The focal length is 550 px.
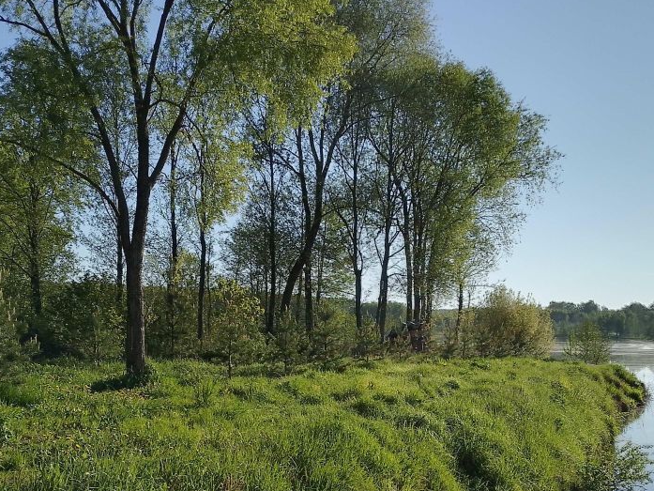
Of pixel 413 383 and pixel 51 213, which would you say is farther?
pixel 51 213

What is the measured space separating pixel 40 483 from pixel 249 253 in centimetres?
3171

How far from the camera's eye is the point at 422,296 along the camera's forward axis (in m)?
26.4

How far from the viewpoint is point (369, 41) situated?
23063 millimetres

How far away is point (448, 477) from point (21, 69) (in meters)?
11.1

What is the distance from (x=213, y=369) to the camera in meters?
13.2

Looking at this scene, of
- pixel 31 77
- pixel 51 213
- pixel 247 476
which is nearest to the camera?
pixel 247 476

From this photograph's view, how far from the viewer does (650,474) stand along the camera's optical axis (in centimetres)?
1339

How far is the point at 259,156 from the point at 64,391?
16.2 meters

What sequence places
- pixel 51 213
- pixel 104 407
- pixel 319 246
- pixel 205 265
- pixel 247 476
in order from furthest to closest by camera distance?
pixel 319 246 → pixel 51 213 → pixel 205 265 → pixel 104 407 → pixel 247 476

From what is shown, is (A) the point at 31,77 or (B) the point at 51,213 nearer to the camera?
(A) the point at 31,77

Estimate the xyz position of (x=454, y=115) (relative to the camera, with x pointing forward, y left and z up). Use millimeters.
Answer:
(25999, -5972, 6030)

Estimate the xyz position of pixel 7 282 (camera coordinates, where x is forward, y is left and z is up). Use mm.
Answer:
(21958, 12762, -1479)

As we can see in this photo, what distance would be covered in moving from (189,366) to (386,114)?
52.0 feet

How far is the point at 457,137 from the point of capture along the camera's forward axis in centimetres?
2645

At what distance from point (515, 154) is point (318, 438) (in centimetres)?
2395

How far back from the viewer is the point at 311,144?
77.6 feet

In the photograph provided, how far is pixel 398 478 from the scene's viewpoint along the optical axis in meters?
6.90

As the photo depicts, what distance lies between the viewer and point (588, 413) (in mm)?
15792

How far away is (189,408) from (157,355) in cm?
1005

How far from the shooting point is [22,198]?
21764 millimetres

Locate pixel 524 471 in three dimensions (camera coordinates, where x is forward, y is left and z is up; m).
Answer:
(9.12, -3.32, -3.80)

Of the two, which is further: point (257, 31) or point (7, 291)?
point (7, 291)
